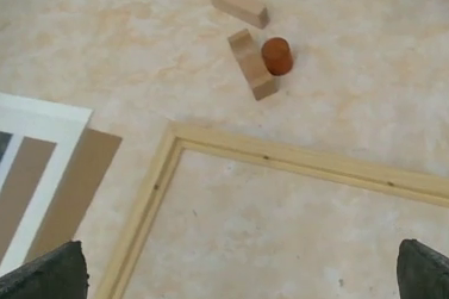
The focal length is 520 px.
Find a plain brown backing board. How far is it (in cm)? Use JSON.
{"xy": [89, 170], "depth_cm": 55.7}
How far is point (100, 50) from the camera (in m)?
0.62
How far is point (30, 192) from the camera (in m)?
0.56
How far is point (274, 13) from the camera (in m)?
0.59
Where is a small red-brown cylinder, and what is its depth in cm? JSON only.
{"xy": [278, 55], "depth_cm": 52.8}
